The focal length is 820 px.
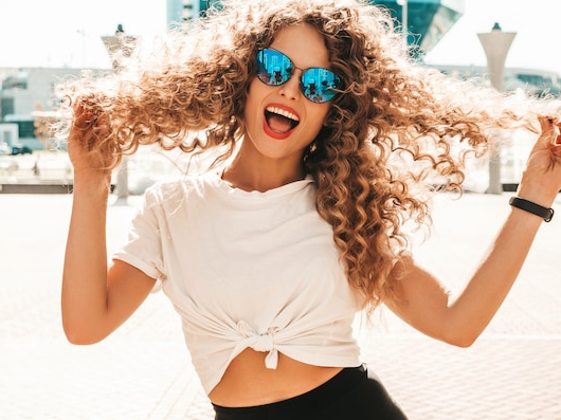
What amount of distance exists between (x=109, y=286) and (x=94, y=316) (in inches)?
4.2

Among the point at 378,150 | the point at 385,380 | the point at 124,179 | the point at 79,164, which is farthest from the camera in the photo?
the point at 124,179

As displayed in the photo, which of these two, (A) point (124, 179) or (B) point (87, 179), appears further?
(A) point (124, 179)

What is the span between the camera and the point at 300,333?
1953 millimetres

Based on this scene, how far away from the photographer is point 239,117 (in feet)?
7.46

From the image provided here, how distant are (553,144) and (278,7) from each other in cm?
77

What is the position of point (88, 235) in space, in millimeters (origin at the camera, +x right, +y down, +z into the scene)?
(-443, 59, 1888)

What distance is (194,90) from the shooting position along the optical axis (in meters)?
2.19

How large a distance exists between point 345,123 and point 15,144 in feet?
255

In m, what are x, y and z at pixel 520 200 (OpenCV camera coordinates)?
(0.56, -0.02, 1.91)

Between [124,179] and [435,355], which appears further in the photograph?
[124,179]

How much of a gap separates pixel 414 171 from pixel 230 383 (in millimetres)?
793

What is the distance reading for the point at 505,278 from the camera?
1.87 meters

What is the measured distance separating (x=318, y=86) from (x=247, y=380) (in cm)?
75

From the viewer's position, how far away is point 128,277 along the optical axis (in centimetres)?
199

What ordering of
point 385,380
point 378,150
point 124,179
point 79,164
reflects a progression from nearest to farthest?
point 79,164, point 378,150, point 385,380, point 124,179

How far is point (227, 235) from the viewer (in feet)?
6.67

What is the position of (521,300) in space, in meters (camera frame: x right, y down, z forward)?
(2.71, 1.03, 9.19)

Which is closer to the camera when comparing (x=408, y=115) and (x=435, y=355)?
(x=408, y=115)

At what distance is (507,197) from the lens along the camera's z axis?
2423 cm

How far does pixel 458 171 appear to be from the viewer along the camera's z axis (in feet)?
7.66

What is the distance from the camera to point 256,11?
7.11 ft

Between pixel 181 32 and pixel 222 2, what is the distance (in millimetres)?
223
